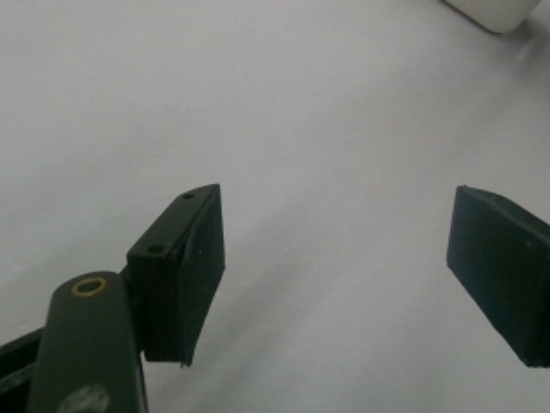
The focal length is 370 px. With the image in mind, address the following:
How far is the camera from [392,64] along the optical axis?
0.253 meters

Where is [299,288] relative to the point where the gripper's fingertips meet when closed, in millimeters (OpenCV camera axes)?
(-6, 33, 47)

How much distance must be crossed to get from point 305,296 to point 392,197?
0.075 m

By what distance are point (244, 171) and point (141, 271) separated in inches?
4.52

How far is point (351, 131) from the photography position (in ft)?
0.694

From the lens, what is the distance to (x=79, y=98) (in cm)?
18.4

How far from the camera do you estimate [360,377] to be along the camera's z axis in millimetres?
145

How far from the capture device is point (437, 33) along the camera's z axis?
28.7 centimetres

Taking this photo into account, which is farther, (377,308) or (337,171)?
(337,171)

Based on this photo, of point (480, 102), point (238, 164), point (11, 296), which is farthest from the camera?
point (480, 102)

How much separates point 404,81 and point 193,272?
0.717ft

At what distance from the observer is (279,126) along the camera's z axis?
0.663ft

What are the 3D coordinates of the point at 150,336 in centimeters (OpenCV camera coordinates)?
(-2.4, 2.6, 7.5)

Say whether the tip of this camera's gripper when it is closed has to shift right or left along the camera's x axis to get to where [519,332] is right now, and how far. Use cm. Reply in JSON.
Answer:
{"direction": "right", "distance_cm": 3.5}

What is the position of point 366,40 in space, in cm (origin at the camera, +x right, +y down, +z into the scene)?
(6.5, -11.8, 26.0)

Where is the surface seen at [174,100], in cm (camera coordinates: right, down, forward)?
(-5.1, -5.5, 19.6)

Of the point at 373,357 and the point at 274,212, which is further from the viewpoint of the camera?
the point at 274,212

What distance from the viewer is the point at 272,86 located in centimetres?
21.6

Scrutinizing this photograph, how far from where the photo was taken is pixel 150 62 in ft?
0.675

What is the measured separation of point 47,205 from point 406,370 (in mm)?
160

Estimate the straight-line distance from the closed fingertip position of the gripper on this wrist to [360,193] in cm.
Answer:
8.5

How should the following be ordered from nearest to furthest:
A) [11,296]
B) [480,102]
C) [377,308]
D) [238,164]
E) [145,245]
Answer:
[145,245] < [11,296] < [377,308] < [238,164] < [480,102]

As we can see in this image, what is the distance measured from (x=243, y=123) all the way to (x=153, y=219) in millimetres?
71

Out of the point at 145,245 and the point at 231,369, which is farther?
the point at 231,369

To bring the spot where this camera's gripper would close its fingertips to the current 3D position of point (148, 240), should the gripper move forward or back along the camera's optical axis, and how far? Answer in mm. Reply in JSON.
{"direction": "back", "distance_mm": 34}

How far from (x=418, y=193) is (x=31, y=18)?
0.226m

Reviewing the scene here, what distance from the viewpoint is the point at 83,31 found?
0.207 meters
